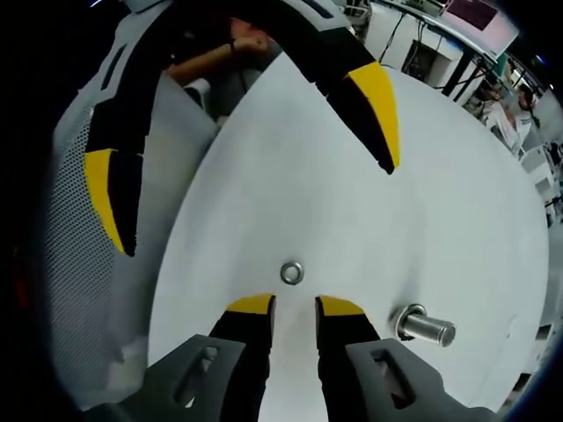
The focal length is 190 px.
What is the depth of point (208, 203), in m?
0.17
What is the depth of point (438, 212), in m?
0.16
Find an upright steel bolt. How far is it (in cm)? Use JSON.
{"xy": [427, 327], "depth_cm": 8.8}
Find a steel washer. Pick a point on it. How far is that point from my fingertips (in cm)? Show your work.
Where the fingertips would meet: pixel (293, 300), depth ~ 12.5 cm
Steel washer: pixel (291, 272), depth ~ 15.0 cm
Forward = object depth - fingertip depth = 15.0 - 12.5 = 2.5 cm
Right of the fingertips ~ -0.1 cm
Down from the fingertips ~ -1.4 cm
Straight-line distance = sqrt(forward**2 + right**2 + down**2) = sqrt(2.5**2 + (-0.1)**2 + (-1.4)**2) = 2.9 cm
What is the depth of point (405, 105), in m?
0.21
